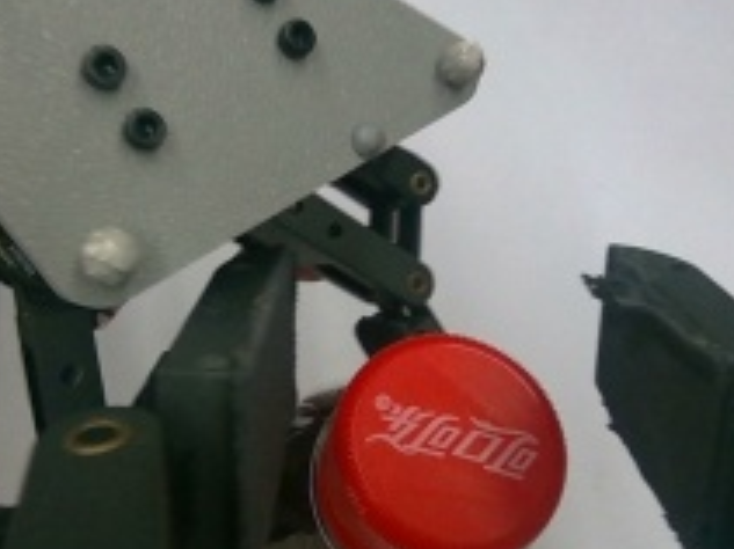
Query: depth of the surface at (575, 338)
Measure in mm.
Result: The depth is 317 mm.
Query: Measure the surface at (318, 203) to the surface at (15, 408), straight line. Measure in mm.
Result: Straight line: 190 mm.
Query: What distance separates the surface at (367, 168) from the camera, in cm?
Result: I'd say 15.7 cm.
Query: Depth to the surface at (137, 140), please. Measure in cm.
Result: It's 6.5 cm away.
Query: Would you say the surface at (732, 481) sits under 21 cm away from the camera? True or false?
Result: true
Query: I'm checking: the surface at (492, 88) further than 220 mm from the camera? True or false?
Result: true
